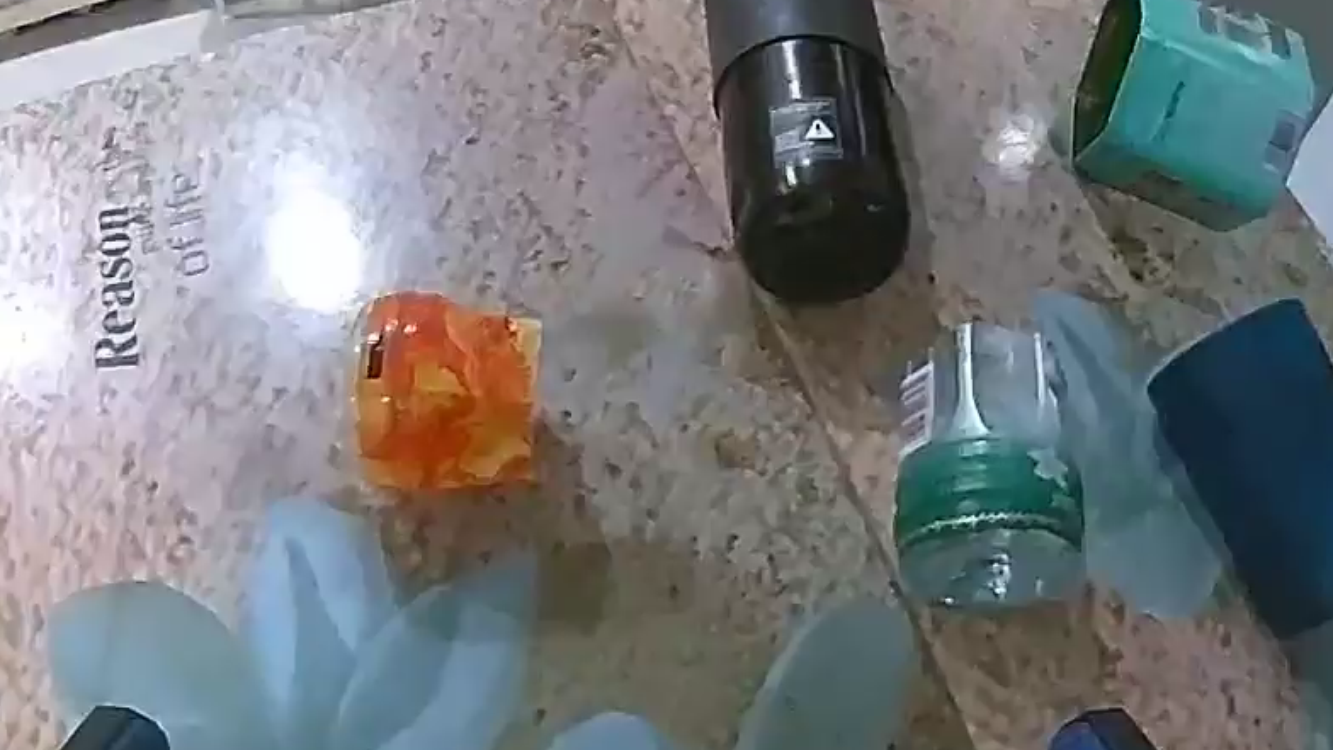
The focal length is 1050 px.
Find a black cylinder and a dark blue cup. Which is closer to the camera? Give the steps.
Black cylinder: pixel (801, 92), depth: about 37.0 cm
Dark blue cup: pixel (1255, 415), depth: about 33.0 cm
Comparison: 33.0 < 37.0
Answer: dark blue cup
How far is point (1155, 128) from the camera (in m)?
0.396
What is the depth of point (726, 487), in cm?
36.5
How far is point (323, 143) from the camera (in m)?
0.438
